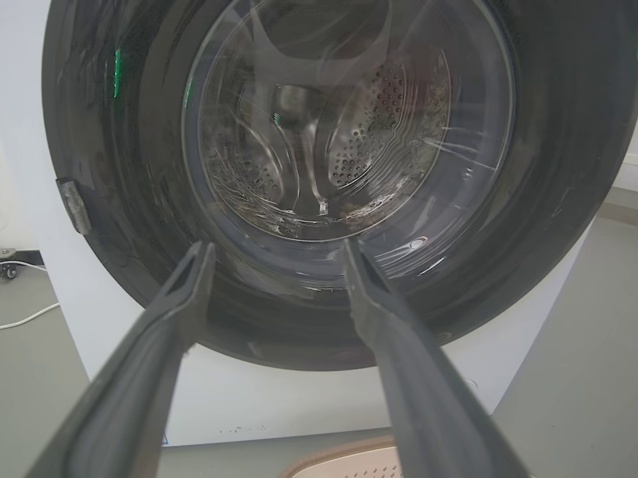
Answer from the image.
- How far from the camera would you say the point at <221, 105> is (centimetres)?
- 28.9 cm.
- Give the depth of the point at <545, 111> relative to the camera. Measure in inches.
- 11.8 in.
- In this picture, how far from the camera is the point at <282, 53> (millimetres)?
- 283 mm.
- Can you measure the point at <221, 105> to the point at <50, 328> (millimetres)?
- 760 mm.
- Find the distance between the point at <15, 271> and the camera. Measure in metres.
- 0.849 m.
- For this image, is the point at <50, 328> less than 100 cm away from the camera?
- Yes.
